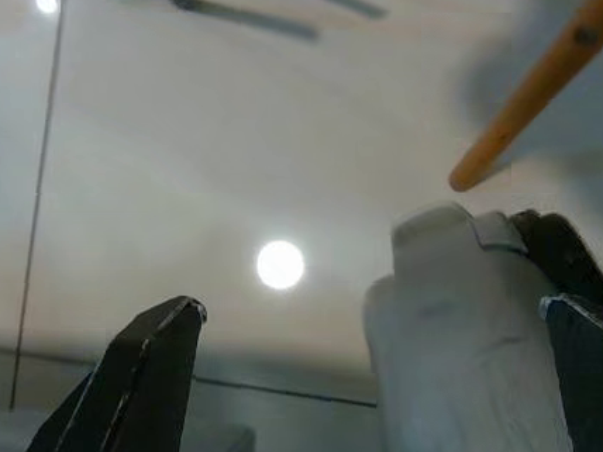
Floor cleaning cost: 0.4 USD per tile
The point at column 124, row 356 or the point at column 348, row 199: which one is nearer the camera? The point at column 124, row 356.
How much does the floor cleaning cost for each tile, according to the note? 0.4 USD per tile
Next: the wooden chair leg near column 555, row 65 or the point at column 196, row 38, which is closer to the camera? The wooden chair leg near column 555, row 65.
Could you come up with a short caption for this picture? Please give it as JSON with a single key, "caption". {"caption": "A robot gripper with a whitish object above a shiny tiled surface"}
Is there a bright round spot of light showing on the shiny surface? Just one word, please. Yes
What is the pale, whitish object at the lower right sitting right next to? The black gripper finger on the right
